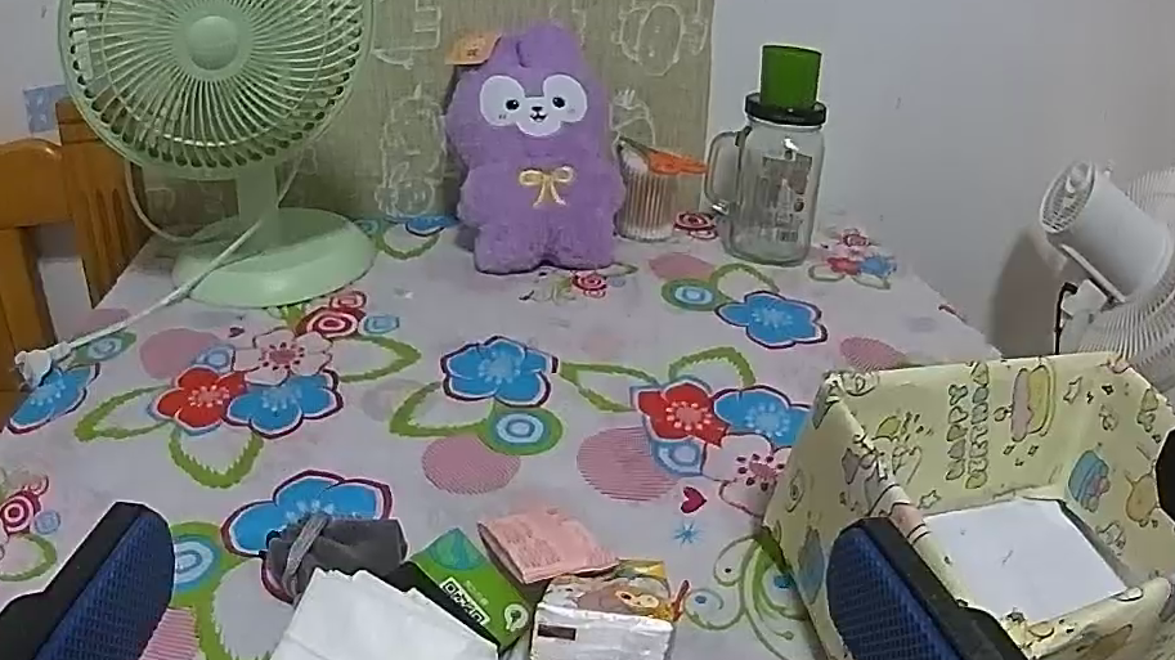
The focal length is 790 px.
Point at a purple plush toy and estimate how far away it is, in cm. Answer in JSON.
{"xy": [527, 120], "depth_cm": 65.1}
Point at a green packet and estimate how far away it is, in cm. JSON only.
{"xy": [462, 578], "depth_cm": 30.8}
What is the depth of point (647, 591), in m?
0.285
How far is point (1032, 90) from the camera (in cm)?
78.2
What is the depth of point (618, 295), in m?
0.621
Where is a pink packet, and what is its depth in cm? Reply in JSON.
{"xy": [541, 543], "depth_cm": 33.0}
